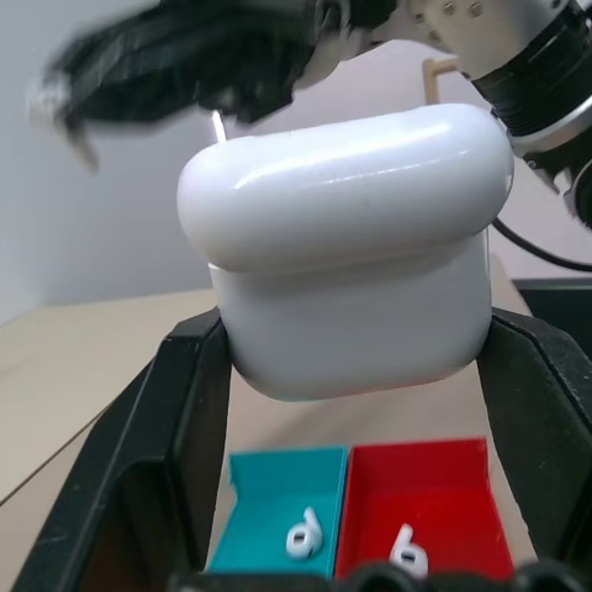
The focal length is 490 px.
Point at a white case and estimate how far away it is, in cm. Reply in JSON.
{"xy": [339, 234], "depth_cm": 7.2}
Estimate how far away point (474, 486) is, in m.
0.259
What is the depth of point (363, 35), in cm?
22.5
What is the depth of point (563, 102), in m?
0.238
